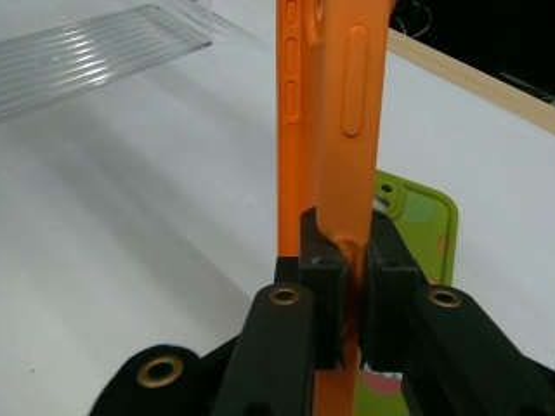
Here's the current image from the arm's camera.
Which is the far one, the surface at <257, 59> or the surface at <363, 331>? surface at <257, 59>
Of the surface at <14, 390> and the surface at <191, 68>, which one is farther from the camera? surface at <191, 68>
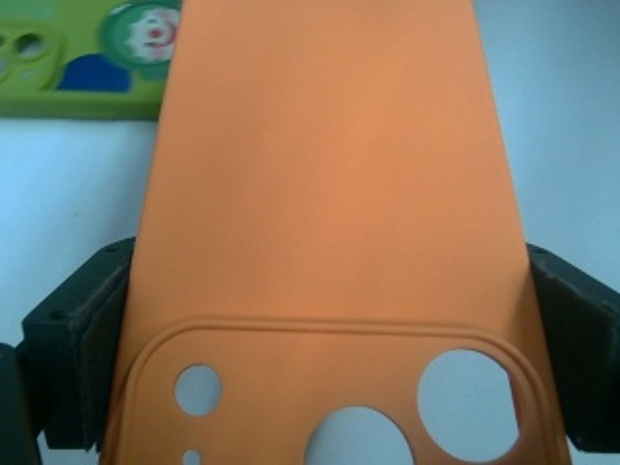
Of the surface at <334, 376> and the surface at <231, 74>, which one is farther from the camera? surface at <231, 74>
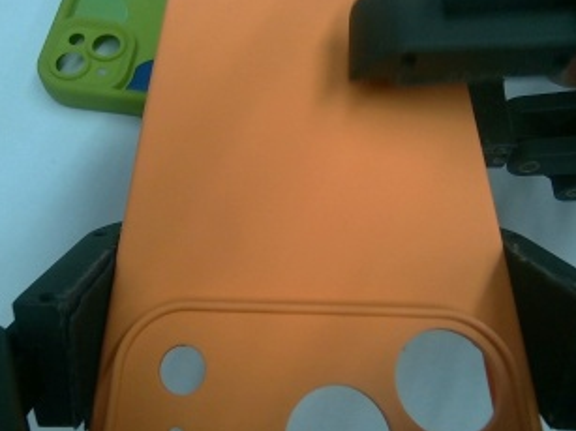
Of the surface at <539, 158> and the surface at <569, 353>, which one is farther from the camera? surface at <539, 158>
